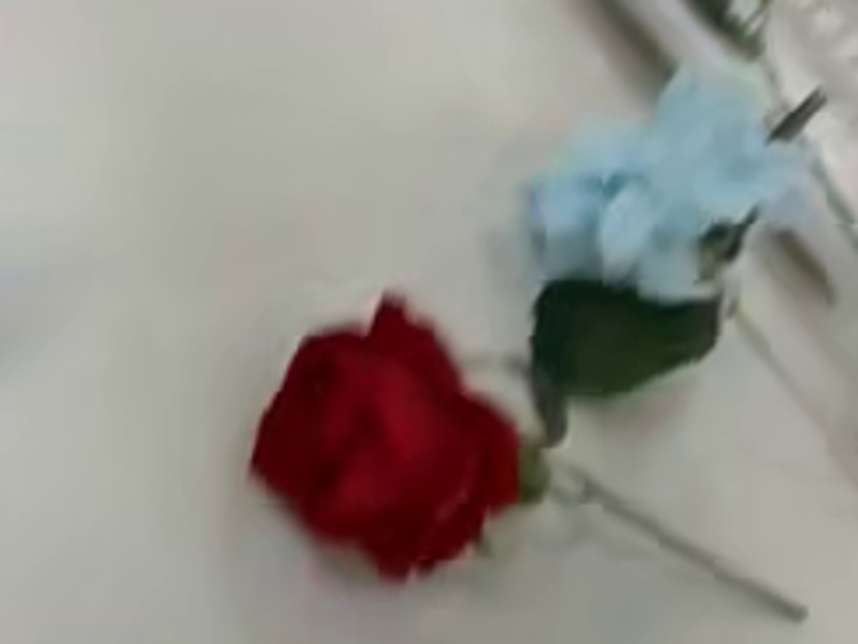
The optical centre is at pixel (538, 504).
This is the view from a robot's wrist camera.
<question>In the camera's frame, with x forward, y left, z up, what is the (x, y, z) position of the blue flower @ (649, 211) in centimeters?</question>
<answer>60.6, -4.9, 12.9</answer>
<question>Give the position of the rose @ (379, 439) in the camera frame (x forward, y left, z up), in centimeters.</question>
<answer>43.3, 5.0, 2.1</answer>
